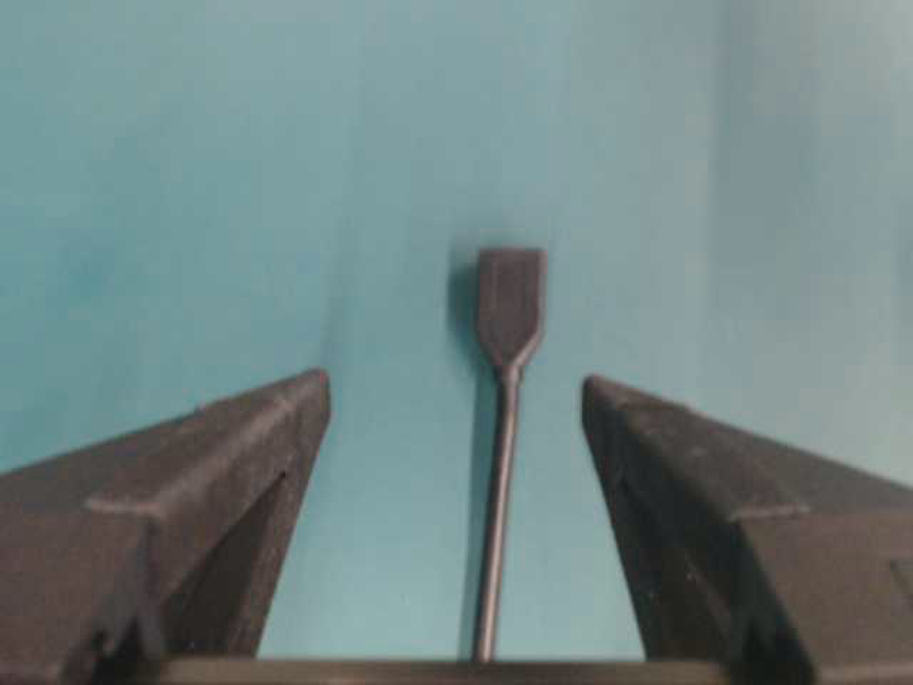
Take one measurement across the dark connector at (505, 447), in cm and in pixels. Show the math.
True span ≈ 9.3 cm
Edges: (500, 605), (512, 248)
Span in pixels = √((512 - 500)² + (605 - 248)²) = 357 px
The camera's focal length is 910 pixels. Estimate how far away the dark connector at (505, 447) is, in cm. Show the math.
Depth = focal length × true span / span in pixels = 910 × 9.3 / 357 = 23.7 cm
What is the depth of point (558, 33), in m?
0.262
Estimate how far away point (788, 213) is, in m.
0.256
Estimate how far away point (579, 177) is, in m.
0.254
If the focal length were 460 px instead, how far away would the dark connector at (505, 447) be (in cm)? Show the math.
Depth = focal length × true span / span in pixels = 460 × 9.3 / 357 = 12.0 cm
